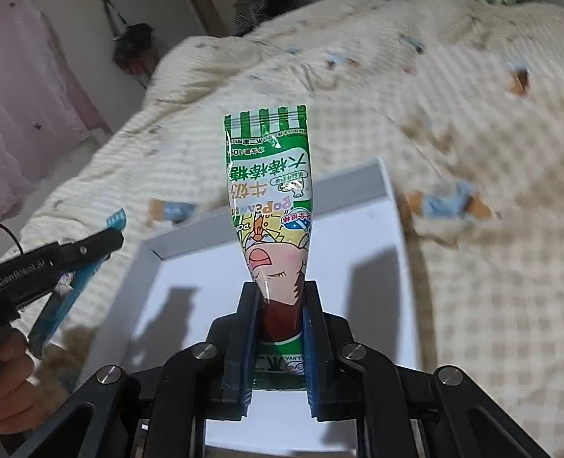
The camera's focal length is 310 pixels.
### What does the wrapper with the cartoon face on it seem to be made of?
Thin, shiny plastic film

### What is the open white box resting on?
The white box is resting on a cream-coloured quilted cover.

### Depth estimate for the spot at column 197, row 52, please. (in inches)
30.7 inches.

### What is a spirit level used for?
A spirit level is used to check whether a surface is perfectly horizontal or vertical.

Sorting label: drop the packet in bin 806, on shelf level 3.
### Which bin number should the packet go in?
The packet should go in bin 806.

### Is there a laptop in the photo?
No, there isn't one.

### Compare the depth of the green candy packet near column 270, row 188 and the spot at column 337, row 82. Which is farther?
The spot at column 337, row 82.

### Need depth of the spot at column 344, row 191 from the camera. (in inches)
9.7 inches.

